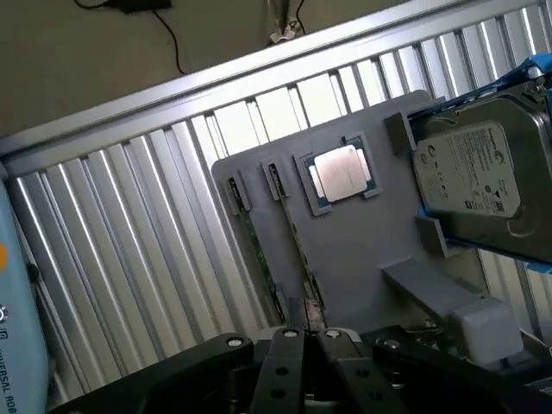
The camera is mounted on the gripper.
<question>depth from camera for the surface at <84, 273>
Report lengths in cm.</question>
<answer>Looks like 31.8 cm.</answer>
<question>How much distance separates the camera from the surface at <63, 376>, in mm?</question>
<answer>I'd estimate 326 mm.</answer>
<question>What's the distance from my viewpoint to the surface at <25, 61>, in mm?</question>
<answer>Roughly 1139 mm.</answer>
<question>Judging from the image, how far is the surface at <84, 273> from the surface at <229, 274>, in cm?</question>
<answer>Close to 13.7 cm.</answer>
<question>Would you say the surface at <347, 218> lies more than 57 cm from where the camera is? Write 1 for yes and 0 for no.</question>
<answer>0</answer>
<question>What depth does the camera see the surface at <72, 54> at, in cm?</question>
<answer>Roughly 113.9 cm from the viewpoint.</answer>
